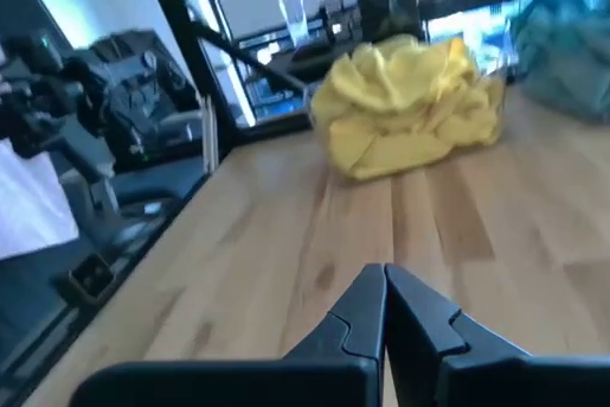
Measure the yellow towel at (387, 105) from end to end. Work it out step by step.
Real size: about 23.2 cm
Edge pixels: (315, 124), (493, 78)
Size in the image = sqrt((493 - 315)^2 + (124 - 78)^2) = 184 px
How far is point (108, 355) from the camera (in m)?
0.34
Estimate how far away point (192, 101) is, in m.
0.84
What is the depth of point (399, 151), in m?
0.48
